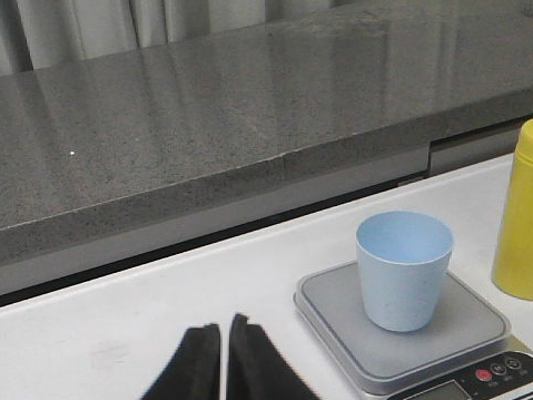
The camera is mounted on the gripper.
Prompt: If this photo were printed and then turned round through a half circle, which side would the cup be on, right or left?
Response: left

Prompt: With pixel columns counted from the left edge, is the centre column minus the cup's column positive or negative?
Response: negative

